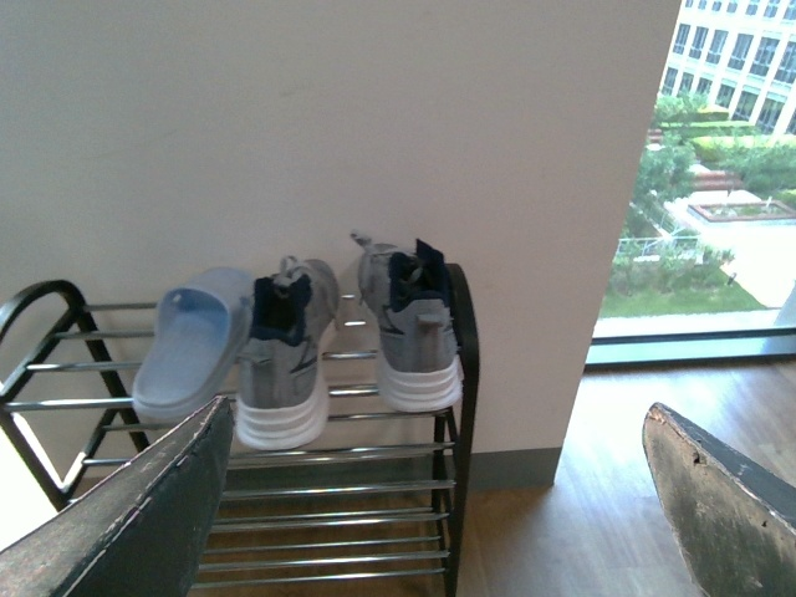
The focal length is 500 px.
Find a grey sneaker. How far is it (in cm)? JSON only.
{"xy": [282, 392], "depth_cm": 45.7}
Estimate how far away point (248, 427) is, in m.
0.473
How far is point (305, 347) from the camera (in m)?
0.459
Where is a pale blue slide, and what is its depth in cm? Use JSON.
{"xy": [203, 322], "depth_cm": 49.1}
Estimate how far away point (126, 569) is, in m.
0.067
